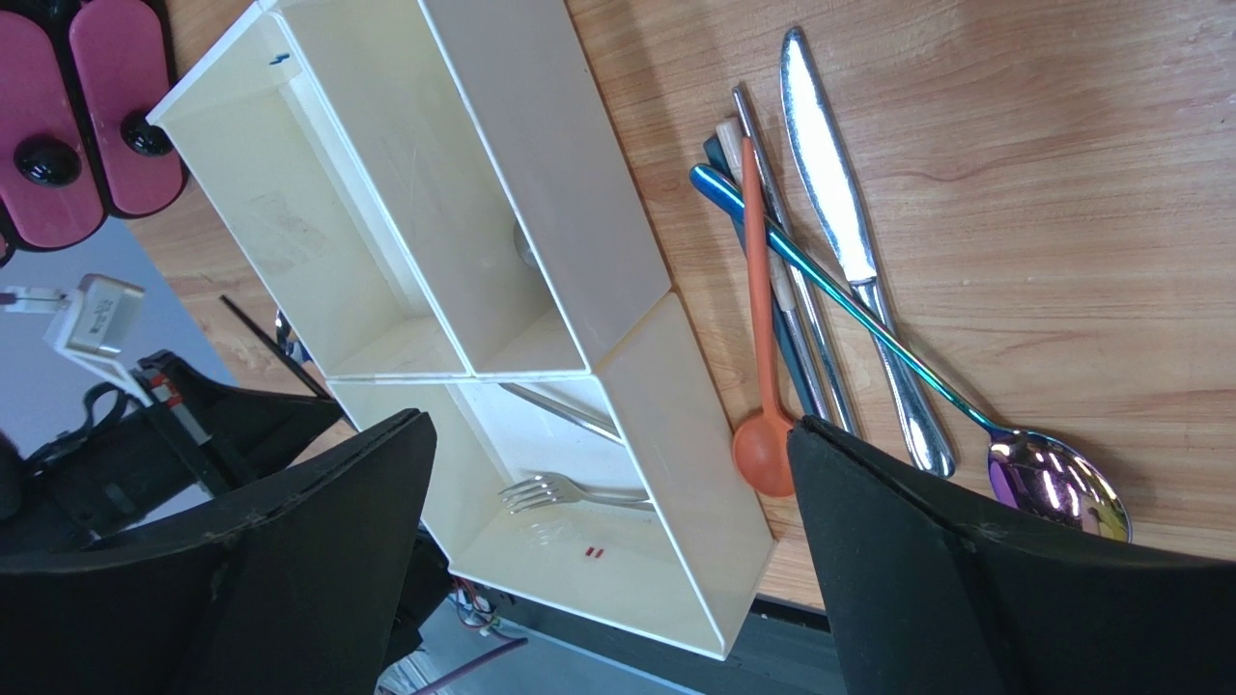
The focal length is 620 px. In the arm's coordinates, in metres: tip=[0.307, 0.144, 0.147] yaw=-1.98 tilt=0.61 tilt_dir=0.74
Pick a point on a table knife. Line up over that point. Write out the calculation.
Table knife: at (842, 217)
Going straight down, the gripper lands at: (796, 213)
Gap right in the image: about 0.018 m
Gap up in the image: about 0.004 m
Image right, in the arm's axes = (cos(yaw), sin(yaw)) = (cos(-1.98), sin(-1.98)) = (-0.398, -0.917)
Image up, in the arm's axes = (-sin(yaw), cos(yaw)) = (0.917, -0.398)
Move = gap right * image right + gap up * image up = 0.018 * (-0.398, -0.917) + 0.004 * (0.917, -0.398) = (-0.003, -0.018) m
Goal = tip + move = (0.307, 0.144) + (-0.003, -0.018) = (0.304, 0.126) m
Length of the move = sqrt((-0.003)^2 + (-0.018)^2) = 0.018 m
Lined up before the move (within 0.02 m)? 0.018 < 0.02, so yes
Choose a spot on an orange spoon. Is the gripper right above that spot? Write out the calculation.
Orange spoon: at (758, 319)
Going straight down, the gripper lands at: (796, 213)
Gap right in the image: about -0.005 m
Gap up in the image: about -0.042 m
Image right, in the arm's axes = (cos(yaw), sin(yaw)) = (cos(-1.98), sin(-1.98)) = (-0.398, -0.917)
Image up, in the arm's axes = (-sin(yaw), cos(yaw)) = (0.917, -0.398)
Move = gap right * image right + gap up * image up = -0.005 * (-0.398, -0.917) + (-0.042) * (0.917, -0.398) = (-0.037, 0.021) m
Goal = tip + move = (0.307, 0.144) + (-0.037, 0.021) = (0.270, 0.165) m
Length of the move = sqrt((-0.037)^2 + 0.021^2) = 0.043 m
Lined up (within 0.02 m)? 0.043 >= 0.02, so no
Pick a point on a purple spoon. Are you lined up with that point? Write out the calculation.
Purple spoon: at (1053, 485)
Going straight down, the gripper lands at: (796, 213)
Gap right in the image: about 0.113 m
Gap up in the image: about -0.073 m
Image right, in the arm's axes = (cos(yaw), sin(yaw)) = (cos(-1.98), sin(-1.98)) = (-0.398, -0.917)
Image up, in the arm's axes = (-sin(yaw), cos(yaw)) = (0.917, -0.398)
Move = gap right * image right + gap up * image up = 0.113 * (-0.398, -0.917) + (-0.073) * (0.917, -0.398) = (-0.112, -0.075) m
Goal = tip + move = (0.307, 0.144) + (-0.112, -0.075) = (0.195, 0.069) m
Length of the move = sqrt((-0.112)^2 + (-0.075)^2) = 0.135 m
Lined up (within 0.02 m)? 0.135 >= 0.02, so no
